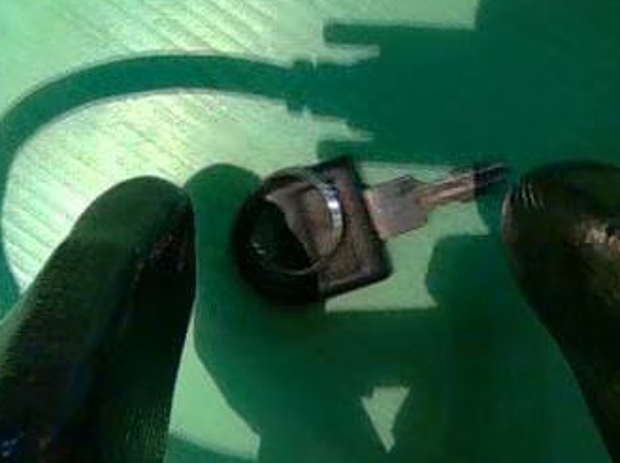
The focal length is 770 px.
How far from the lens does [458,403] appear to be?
122mm

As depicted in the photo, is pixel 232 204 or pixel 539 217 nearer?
pixel 539 217

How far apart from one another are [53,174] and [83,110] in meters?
0.01

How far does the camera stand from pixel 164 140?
4.77 inches

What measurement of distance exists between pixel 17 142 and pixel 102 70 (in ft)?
0.06

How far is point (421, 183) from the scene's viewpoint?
116mm

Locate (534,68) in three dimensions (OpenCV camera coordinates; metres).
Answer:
(0.035, -0.025, 0.116)

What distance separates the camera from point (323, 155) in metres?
0.12

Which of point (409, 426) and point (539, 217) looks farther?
point (409, 426)

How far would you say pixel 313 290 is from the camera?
117mm

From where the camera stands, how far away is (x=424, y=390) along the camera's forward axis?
12.2 cm

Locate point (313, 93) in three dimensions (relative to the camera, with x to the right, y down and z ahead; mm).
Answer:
(1, -22, 118)

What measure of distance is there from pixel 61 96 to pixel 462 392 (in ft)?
0.26

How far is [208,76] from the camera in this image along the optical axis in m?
0.12

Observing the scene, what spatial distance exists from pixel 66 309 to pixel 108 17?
66mm

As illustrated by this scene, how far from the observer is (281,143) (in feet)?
0.39

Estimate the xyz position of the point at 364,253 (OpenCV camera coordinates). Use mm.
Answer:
(8, 3, 115)

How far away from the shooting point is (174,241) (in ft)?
0.30

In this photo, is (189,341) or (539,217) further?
(189,341)
